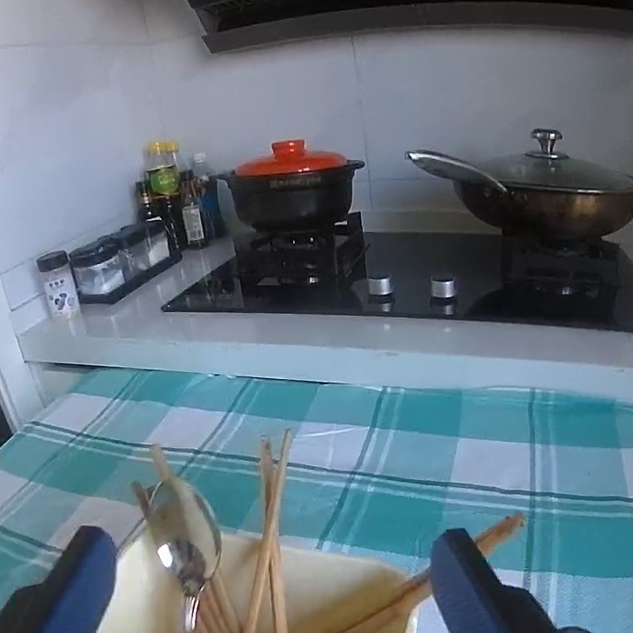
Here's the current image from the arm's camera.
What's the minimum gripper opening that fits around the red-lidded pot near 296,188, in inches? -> 7.8 inches
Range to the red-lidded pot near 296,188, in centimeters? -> 79.0 centimeters
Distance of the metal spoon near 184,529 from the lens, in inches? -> 10.3 inches
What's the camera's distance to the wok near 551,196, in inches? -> 23.3 inches
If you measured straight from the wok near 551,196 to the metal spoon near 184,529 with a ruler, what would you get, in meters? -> 0.613 meters
